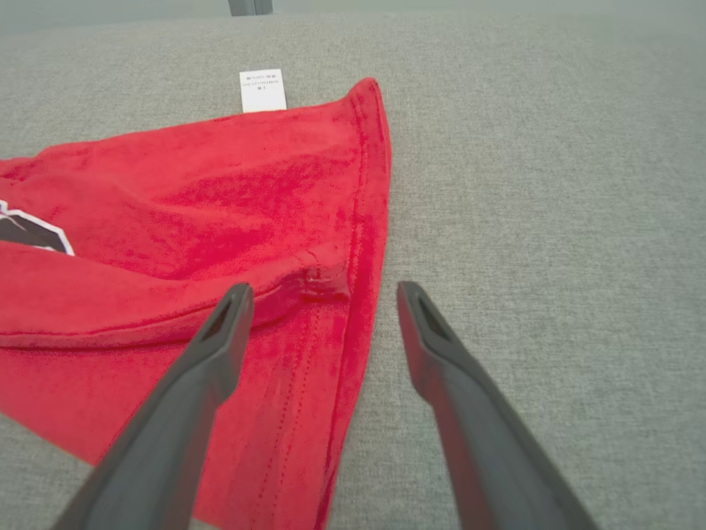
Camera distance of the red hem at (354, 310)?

0.15 m.

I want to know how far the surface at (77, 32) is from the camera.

0.30 m.

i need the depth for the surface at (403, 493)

0.13 m.

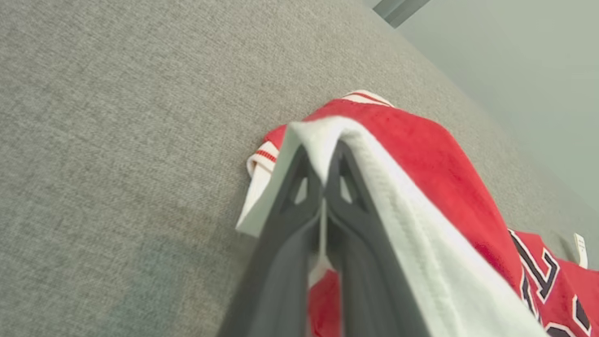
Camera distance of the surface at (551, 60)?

0.74 m.

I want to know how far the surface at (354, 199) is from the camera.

0.09 m.

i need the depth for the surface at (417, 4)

0.69 m.

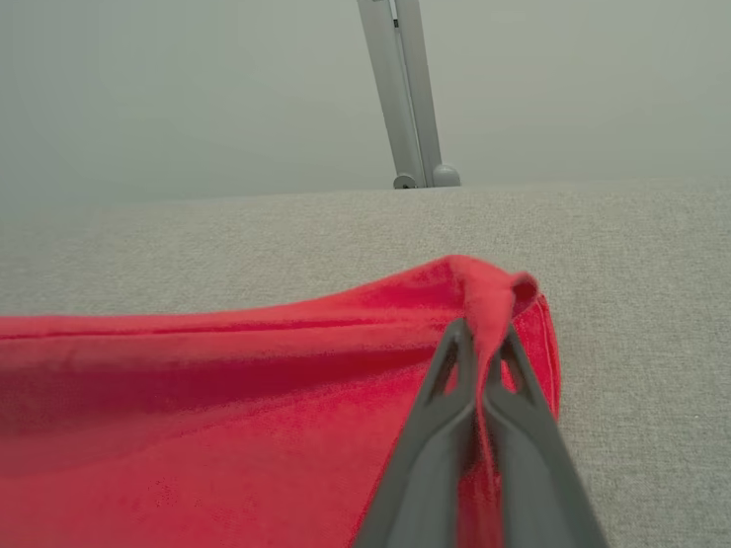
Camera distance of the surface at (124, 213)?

0.51 m.

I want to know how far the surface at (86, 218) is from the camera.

0.52 m.

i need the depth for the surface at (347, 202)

0.44 m.

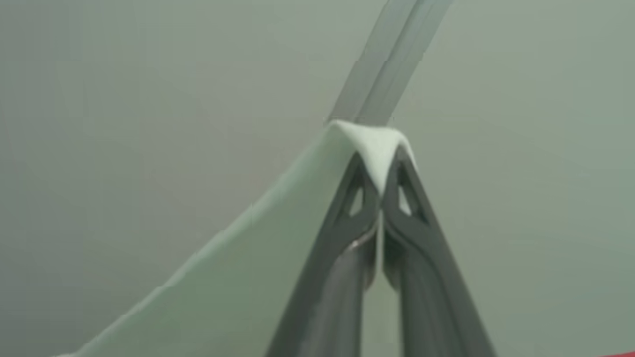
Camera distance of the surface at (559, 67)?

0.52 m.

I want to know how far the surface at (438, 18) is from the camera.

0.43 m.

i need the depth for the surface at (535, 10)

0.47 m.

